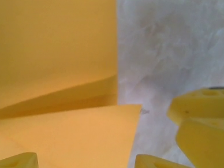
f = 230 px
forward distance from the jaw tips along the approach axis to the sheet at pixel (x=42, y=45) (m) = 0.053
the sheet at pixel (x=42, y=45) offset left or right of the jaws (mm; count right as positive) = -25
